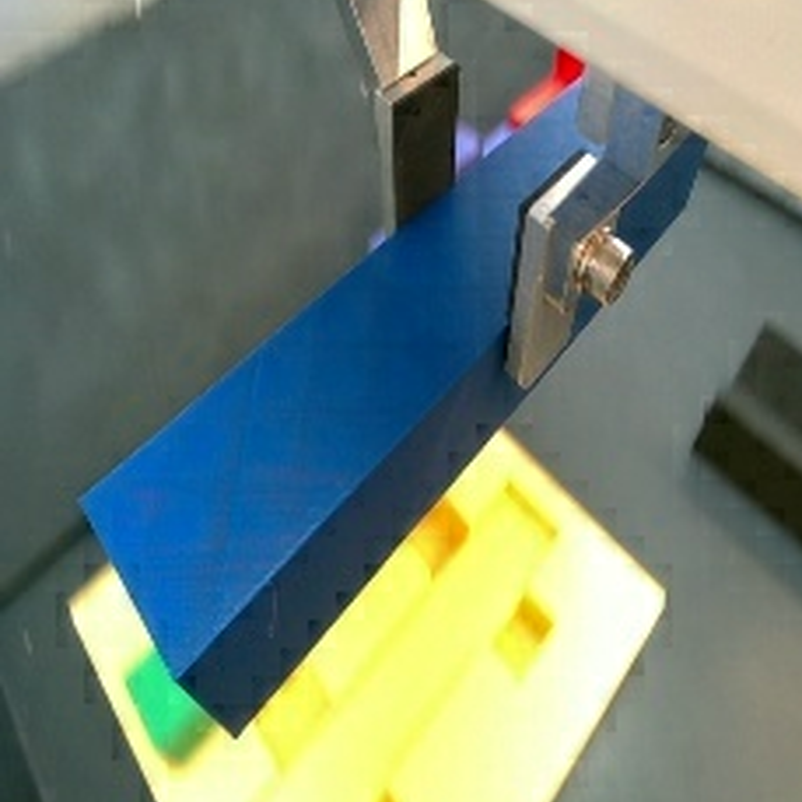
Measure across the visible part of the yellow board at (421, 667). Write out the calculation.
Real span ~ 26.9 cm
Edge pixels: (141, 763), (655, 588)
Span in the image = sqrt((655 - 141)**2 + (763 - 588)**2) = 543 px
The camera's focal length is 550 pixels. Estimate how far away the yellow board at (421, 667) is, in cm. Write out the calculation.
Distance from the camera = focal length * real span / span in the image = 550 * 26.9 / 543 = 27.2 cm
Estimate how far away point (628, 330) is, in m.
0.448
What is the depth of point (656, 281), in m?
0.471
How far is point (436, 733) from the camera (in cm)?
26.5
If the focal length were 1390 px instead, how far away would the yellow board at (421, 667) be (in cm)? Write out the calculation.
Distance from the camera = focal length * real span / span in the image = 1390 * 26.9 / 543 = 68.9 cm
